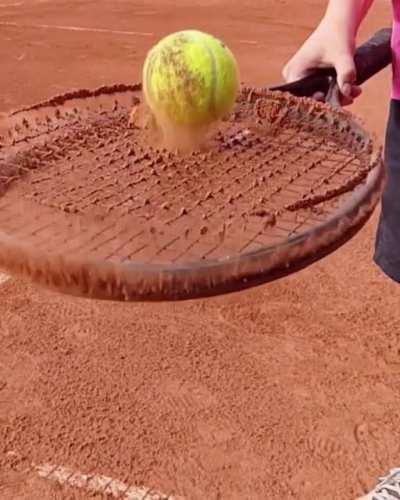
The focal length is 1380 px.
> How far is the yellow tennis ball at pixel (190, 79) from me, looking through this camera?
It's roughly 96.5 centimeters from the lens.
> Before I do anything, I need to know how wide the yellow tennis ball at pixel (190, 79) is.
6.7 centimeters, roughly.
